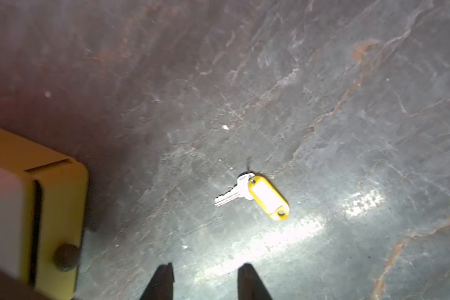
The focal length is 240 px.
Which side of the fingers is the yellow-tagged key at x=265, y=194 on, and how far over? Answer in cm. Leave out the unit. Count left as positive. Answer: -6.2
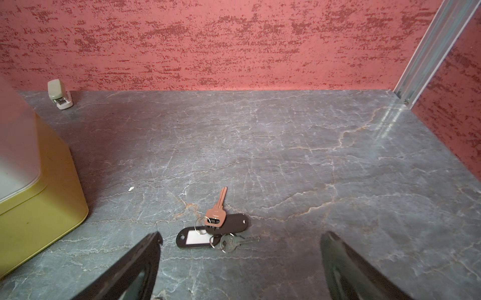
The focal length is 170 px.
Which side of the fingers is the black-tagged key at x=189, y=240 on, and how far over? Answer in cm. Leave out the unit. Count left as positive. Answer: +5.4
